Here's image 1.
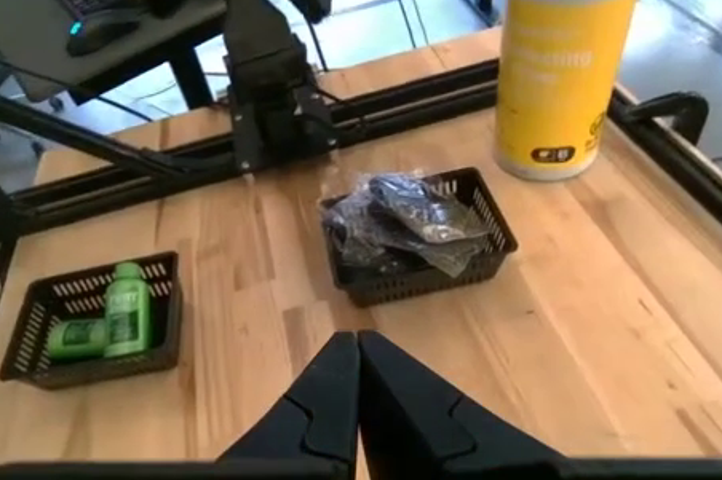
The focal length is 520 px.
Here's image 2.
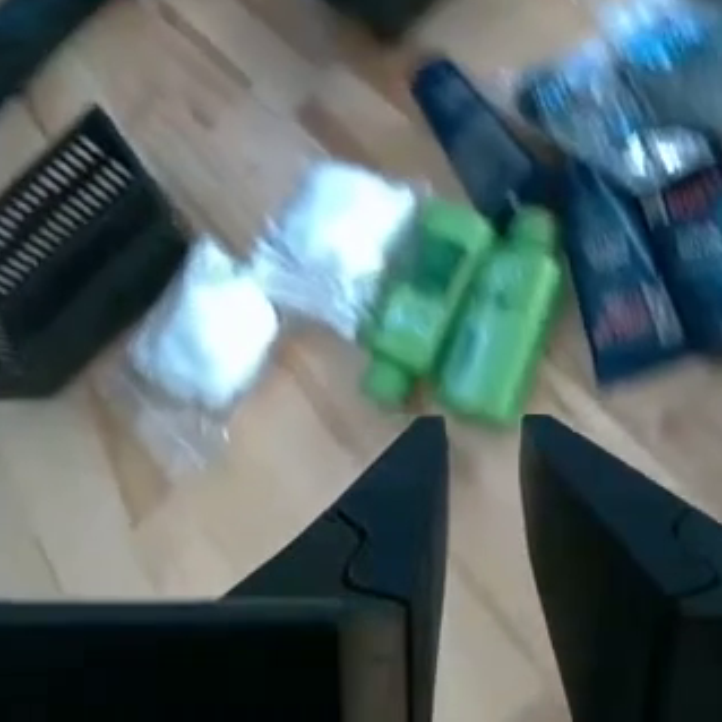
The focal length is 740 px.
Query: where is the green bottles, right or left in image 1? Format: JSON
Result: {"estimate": "left"}
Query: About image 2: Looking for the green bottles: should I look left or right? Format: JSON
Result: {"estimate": "right"}
